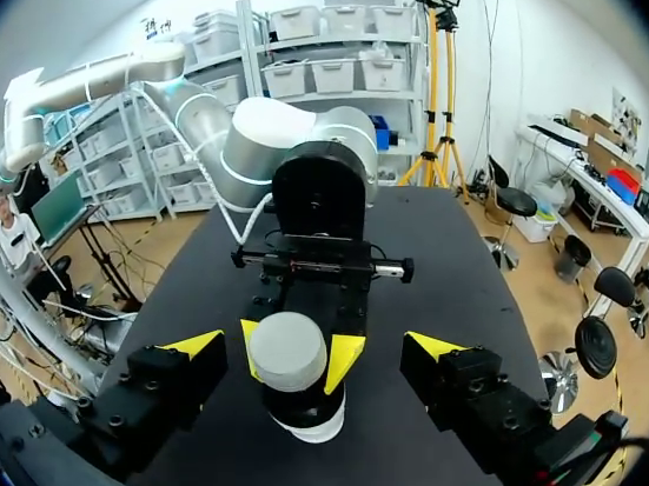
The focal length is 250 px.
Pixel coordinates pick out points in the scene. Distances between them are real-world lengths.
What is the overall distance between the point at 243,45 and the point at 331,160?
178.5 cm

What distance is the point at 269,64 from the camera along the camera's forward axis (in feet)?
4.77

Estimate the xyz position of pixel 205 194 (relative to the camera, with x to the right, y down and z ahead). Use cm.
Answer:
(-100.8, -41.9, 191.6)

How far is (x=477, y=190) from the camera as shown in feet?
7.15

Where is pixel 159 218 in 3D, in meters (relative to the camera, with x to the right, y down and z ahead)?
(-1.683, -0.269, 2.132)

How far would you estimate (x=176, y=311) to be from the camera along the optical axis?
370 millimetres

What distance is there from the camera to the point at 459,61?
1.47 meters

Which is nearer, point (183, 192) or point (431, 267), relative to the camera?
point (431, 267)

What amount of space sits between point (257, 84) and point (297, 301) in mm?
1660

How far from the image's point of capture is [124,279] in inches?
58.88

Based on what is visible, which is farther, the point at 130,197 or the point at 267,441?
the point at 130,197

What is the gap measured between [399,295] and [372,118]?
190.2cm

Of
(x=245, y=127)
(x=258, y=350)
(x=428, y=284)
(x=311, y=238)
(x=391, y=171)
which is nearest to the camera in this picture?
(x=258, y=350)

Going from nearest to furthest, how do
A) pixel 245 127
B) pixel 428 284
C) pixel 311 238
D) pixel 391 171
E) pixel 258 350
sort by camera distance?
pixel 258 350, pixel 311 238, pixel 245 127, pixel 428 284, pixel 391 171

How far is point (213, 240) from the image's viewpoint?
52.7 centimetres

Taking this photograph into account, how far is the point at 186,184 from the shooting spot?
75.04 inches

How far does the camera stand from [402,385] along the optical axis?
261 millimetres

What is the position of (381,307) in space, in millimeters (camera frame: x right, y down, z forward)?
(86, 98, 361)

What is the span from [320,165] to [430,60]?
161.4 cm

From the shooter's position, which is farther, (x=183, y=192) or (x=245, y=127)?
(x=183, y=192)

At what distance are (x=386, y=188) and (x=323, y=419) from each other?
2.027 feet

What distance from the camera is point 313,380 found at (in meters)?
0.11

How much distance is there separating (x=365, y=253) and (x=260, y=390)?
0.22 meters
